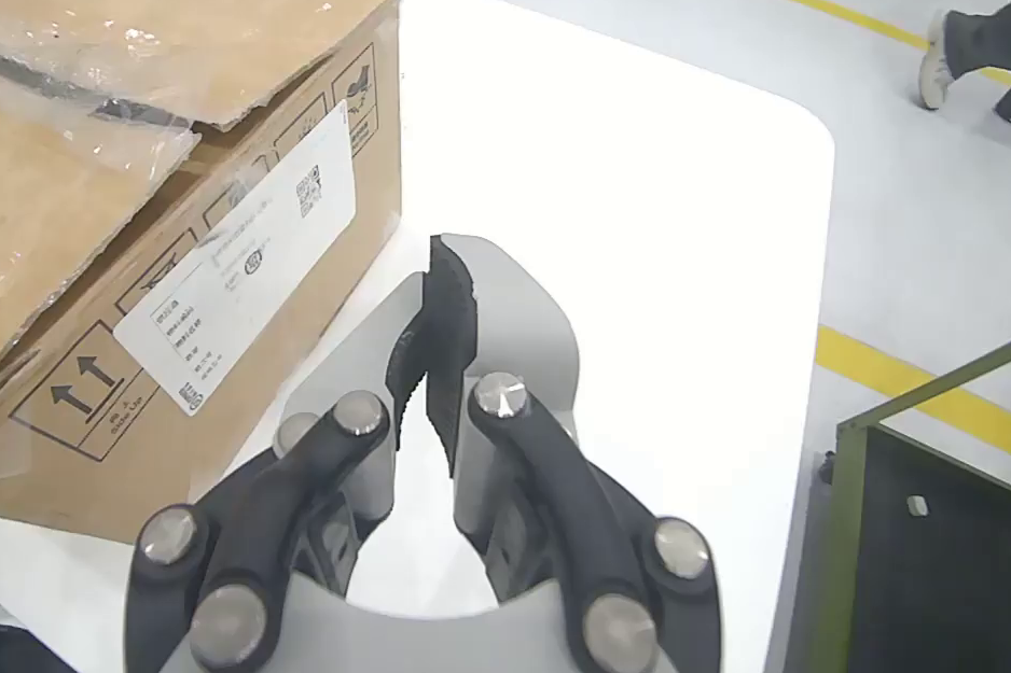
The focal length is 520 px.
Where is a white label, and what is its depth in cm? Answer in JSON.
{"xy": [241, 253], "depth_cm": 19.9}
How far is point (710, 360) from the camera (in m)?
0.319
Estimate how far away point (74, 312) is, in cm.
14.1
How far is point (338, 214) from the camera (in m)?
0.259
